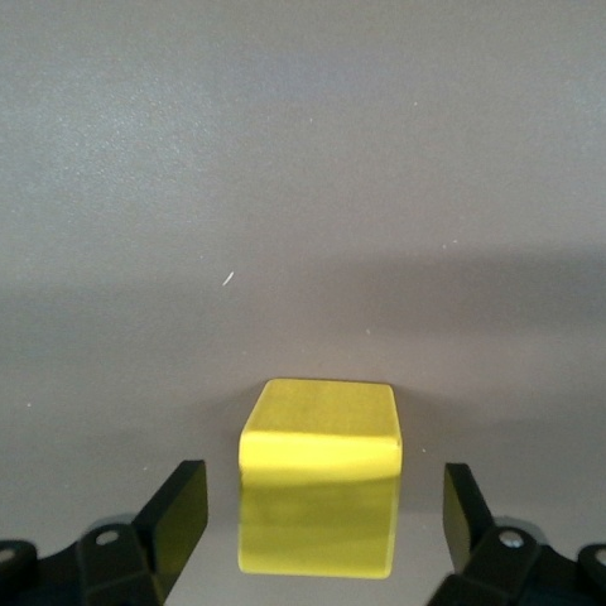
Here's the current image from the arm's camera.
Input: At what distance from the camera does the yellow block @ (321, 441) appear?
Output: 0.151 metres
Input: From this photo, how wide is the yellow block @ (321, 441)?
Output: 0.049 metres
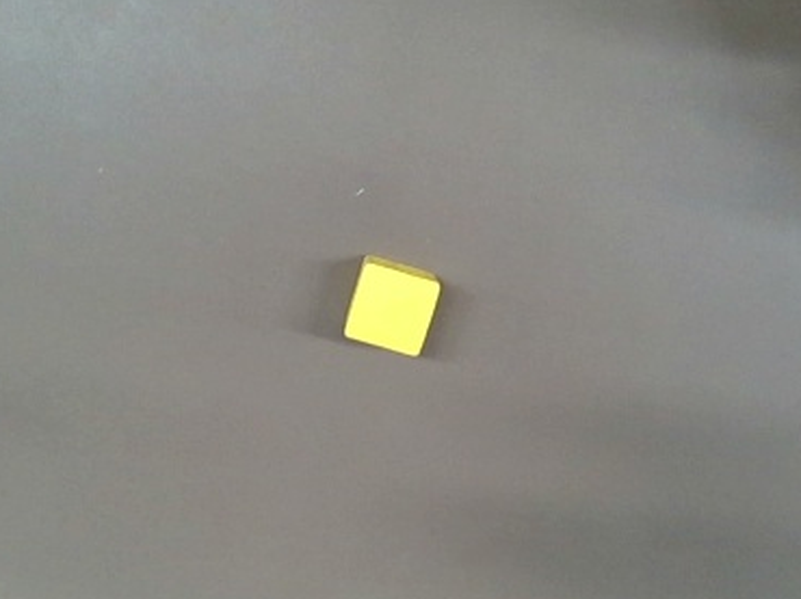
Input: At what distance from the camera does the yellow block @ (397, 295) appear?
Output: 0.526 metres
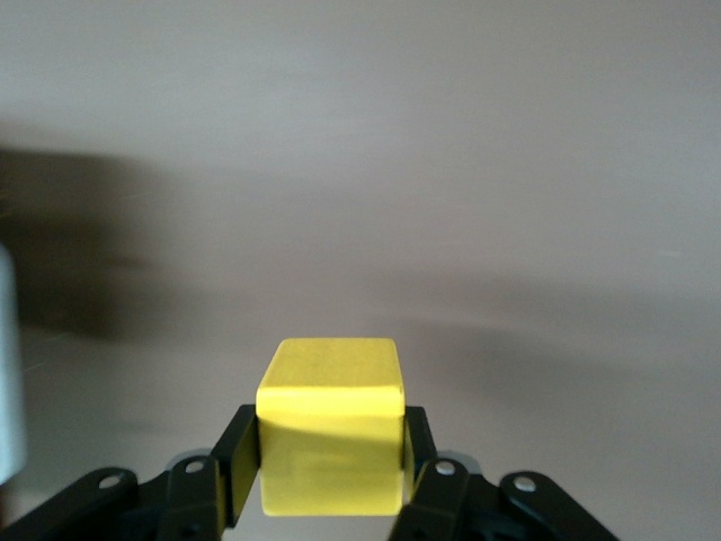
Input: At what distance from the camera does the yellow block @ (329, 400) appear?
Output: 0.144 metres
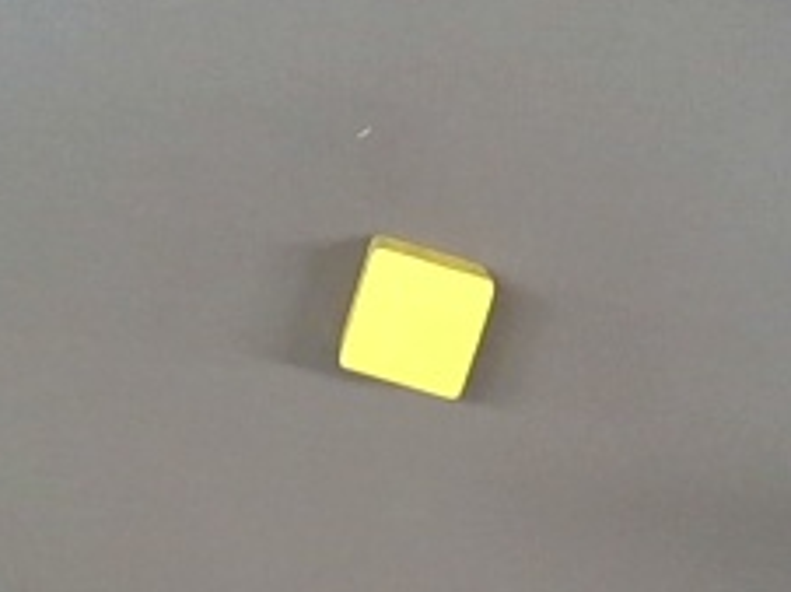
Input: At what distance from the camera does the yellow block @ (418, 299) appear?
Output: 0.525 metres
